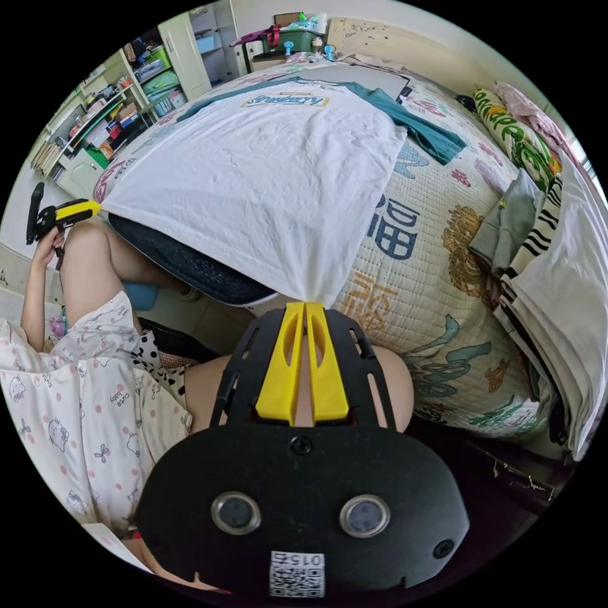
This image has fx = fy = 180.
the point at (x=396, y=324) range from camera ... 23 centimetres.
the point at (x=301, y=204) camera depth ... 22 centimetres.
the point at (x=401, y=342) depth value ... 24 centimetres.
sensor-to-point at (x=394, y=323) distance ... 23 centimetres.
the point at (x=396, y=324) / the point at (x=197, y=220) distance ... 34 centimetres.
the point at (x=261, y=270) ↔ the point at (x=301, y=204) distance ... 10 centimetres.
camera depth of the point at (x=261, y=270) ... 23 centimetres.
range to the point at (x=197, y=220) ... 23 centimetres.
